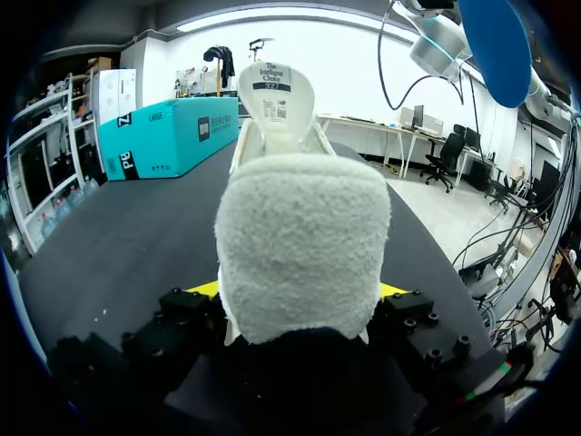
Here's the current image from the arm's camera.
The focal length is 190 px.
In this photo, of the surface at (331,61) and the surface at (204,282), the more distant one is the surface at (331,61).
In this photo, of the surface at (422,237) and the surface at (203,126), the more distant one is the surface at (203,126).
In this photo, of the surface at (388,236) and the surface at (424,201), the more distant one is the surface at (424,201).
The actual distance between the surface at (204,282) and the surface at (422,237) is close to 0.246 m.
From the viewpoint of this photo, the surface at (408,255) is 0.175 m away.
